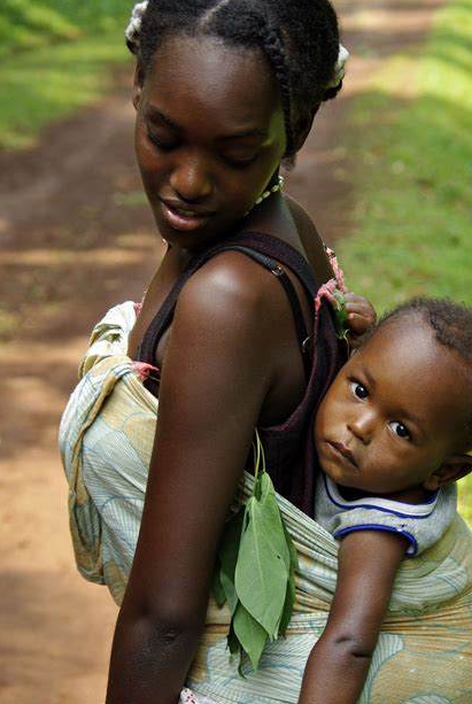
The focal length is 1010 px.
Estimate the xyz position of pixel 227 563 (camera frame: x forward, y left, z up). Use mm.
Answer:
(1671, 13, -348)

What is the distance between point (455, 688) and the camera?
5.61ft

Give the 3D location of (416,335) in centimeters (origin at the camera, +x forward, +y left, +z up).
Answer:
(166, -30, 3)

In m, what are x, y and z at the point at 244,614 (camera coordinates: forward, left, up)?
(1.65, -0.01, -0.43)

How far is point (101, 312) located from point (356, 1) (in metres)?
20.2

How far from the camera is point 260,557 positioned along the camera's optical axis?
1.62m

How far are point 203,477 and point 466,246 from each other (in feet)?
21.9

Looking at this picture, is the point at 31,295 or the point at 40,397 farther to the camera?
the point at 31,295

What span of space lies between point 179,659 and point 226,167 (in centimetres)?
80

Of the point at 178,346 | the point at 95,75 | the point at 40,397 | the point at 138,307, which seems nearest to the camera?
the point at 178,346

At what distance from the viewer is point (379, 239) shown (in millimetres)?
7795

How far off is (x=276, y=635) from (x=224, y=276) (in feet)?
1.90

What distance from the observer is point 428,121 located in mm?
11625

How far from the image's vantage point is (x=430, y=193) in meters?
9.29

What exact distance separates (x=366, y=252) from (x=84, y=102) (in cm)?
644

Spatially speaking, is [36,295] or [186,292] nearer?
[186,292]

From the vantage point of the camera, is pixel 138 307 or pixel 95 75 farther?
pixel 95 75

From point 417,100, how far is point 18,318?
313 inches

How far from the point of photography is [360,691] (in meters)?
1.64

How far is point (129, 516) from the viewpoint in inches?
69.2

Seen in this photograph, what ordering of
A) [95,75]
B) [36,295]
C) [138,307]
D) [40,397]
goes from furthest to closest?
[95,75], [36,295], [40,397], [138,307]

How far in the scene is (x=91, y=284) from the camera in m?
7.20

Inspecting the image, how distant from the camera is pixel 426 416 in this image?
5.36ft
